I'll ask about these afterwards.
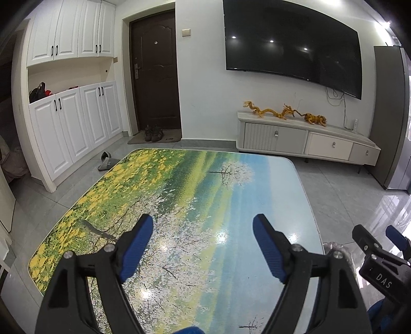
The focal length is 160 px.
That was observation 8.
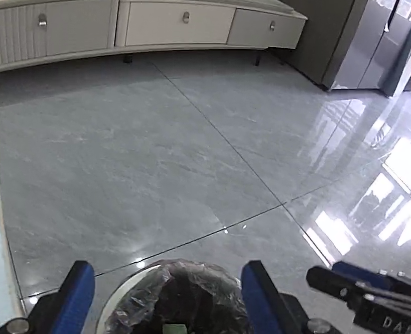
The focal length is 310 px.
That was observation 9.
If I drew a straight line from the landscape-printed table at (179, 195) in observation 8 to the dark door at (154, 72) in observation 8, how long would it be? 2.29 metres.
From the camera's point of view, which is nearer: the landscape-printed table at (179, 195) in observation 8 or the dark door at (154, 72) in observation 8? The landscape-printed table.
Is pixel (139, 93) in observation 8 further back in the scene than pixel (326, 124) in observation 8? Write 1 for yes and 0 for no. 1
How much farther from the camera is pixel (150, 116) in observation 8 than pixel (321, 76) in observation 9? 0.51 metres.
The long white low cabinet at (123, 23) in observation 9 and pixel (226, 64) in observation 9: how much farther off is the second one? 0.53 metres.
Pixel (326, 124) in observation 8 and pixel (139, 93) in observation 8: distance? 2.60 metres.
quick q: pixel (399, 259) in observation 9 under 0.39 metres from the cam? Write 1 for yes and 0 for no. 0
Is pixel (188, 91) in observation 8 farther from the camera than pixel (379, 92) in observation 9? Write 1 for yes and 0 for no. 0
